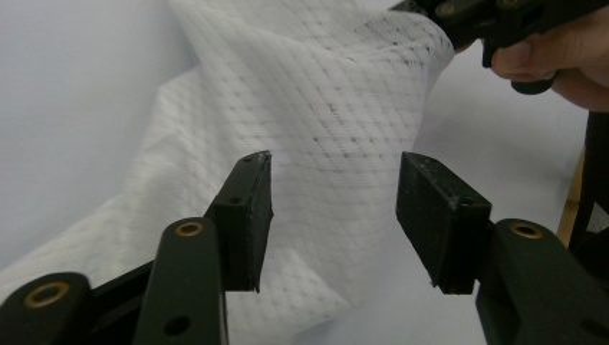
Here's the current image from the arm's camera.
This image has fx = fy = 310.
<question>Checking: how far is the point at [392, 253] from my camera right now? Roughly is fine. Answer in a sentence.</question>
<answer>Along the camera's viewing axis, the point at [392, 253] is 8 inches out.</answer>
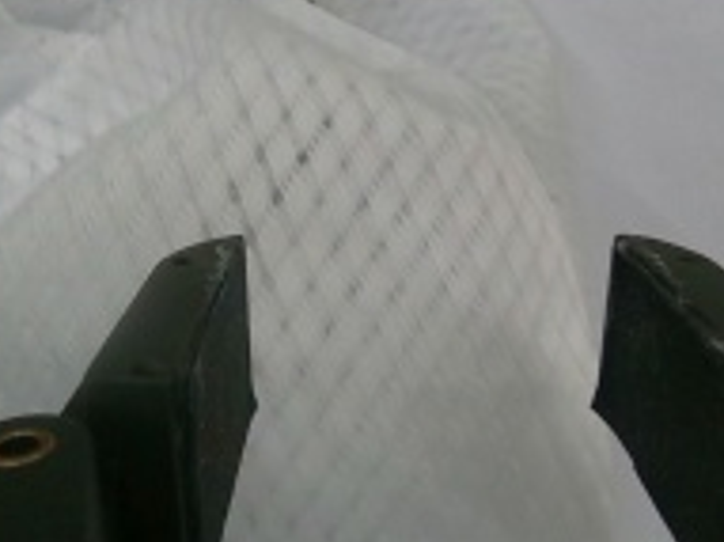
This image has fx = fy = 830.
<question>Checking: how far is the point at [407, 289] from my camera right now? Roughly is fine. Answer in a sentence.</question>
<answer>Along the camera's viewing axis, the point at [407, 289] is 5 inches out.</answer>
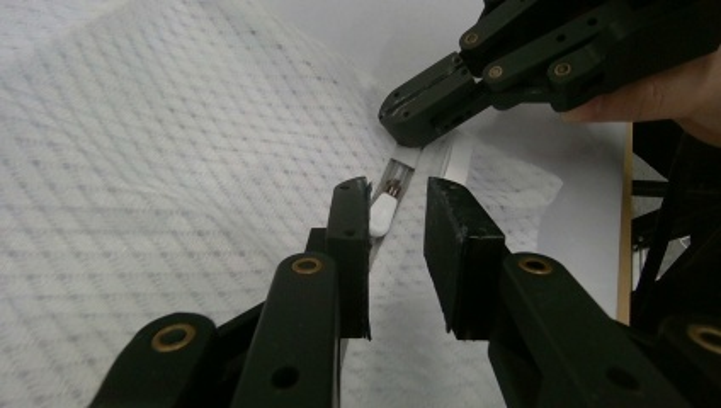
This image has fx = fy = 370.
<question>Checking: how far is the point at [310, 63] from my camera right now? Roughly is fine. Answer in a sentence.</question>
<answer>Along the camera's viewing axis, the point at [310, 63] is 7 inches out.</answer>
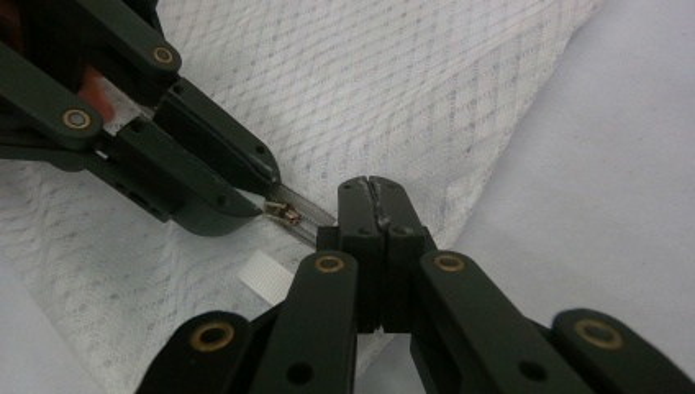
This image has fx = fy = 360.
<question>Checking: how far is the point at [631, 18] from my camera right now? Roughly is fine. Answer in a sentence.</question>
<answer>Along the camera's viewing axis, the point at [631, 18] is 5 inches out.</answer>
